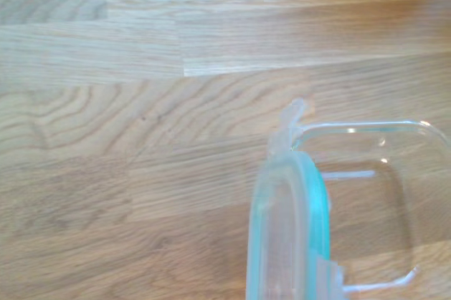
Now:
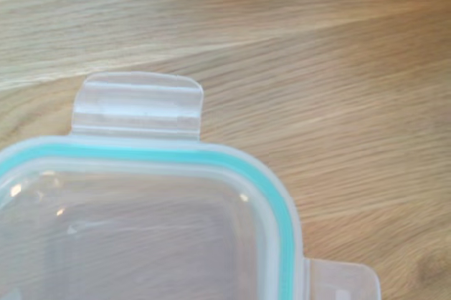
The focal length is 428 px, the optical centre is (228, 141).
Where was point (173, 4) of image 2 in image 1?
[355, 25]
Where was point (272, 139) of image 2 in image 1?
[420, 118]
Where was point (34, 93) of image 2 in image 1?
[268, 75]
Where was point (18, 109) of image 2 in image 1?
[258, 85]
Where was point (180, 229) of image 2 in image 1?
[371, 171]
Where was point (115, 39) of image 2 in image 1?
[319, 44]
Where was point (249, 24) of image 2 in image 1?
[403, 43]
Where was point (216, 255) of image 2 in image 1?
[393, 190]
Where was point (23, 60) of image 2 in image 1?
[259, 52]
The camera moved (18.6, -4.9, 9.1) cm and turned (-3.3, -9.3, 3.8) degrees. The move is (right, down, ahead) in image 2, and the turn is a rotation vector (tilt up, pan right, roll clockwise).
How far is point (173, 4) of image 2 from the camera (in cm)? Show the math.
Match in image 1: (355, 25)
Lens distortion: small
Without the rotation = (355, 25) rotated by (3.3, 9.3, -3.8) degrees = (429, -22)
Parallax in x = 429 - 173 = 256 px
Pixels from centre = 429 - 228 = 201 px
Depth = (focal length × move right - pixels from centre × move ahead) / parallax = (428 × 18.6 - 201 × 9.1) / 256 = (7960.8 - 1829.1) / 256 = 6131.7 / 256 = 24.0 cm
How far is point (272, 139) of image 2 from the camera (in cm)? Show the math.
Match in image 1: (420, 118)
Lens distortion: small
Without the rotation = (420, 118) rotated by (3.3, 9.3, -3.8) degrees = (509, 73)
Parallax in x = 509 - 272 = 237 px
Pixels from centre = 509 - 228 = 281 px
Depth = (focal length × move right - pixels from centre × move ahead) / parallax = (428 × 18.6 - 281 × 9.1) / 237 = (7960.8 - 2557.1) / 237 = 5403.7 / 237 = 22.8 cm
